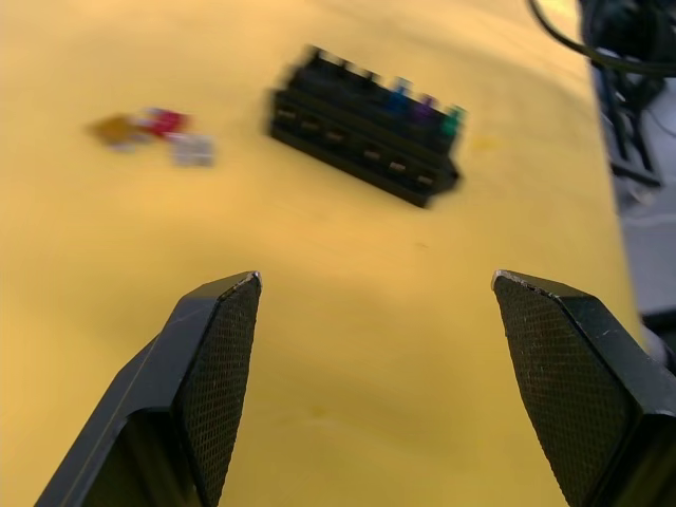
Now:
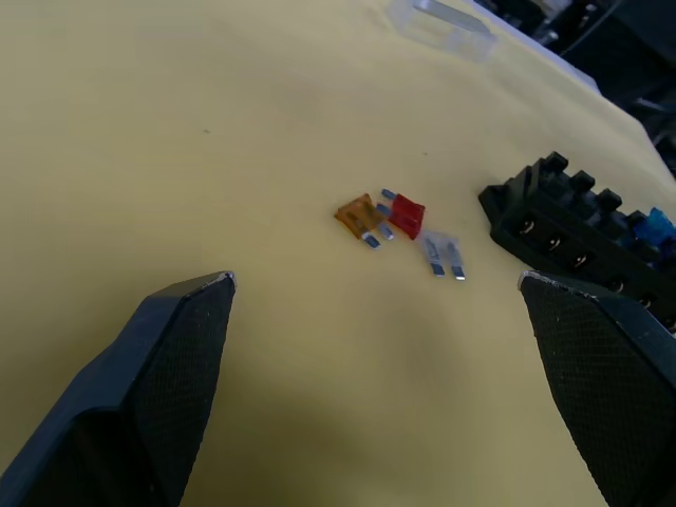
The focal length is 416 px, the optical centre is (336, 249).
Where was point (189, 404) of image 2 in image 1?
on the gripper
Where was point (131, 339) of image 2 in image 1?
on the gripper
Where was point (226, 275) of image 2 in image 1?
on the gripper
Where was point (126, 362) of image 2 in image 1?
on the gripper
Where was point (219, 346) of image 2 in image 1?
on the gripper
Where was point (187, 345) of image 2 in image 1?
on the gripper
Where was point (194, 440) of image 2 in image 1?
on the gripper
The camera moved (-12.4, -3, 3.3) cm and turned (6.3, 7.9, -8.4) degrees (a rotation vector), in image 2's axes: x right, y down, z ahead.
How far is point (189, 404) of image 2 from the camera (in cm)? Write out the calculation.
Match in image 1: it moves with the camera, so can't triangulate
Depth by eye ≈ 7.5 cm
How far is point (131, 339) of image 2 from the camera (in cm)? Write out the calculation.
Match in image 1: it moves with the camera, so can't triangulate
Depth by eye ≈ 6.6 cm
